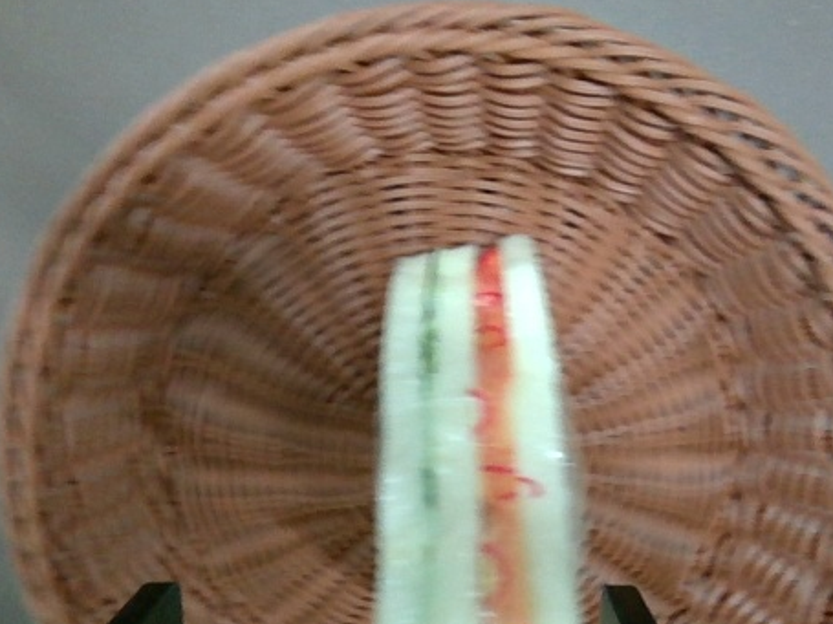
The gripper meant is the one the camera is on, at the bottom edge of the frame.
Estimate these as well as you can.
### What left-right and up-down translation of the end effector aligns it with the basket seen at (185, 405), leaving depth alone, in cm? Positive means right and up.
-8.6, +2.1

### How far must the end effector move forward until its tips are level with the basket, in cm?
10.6

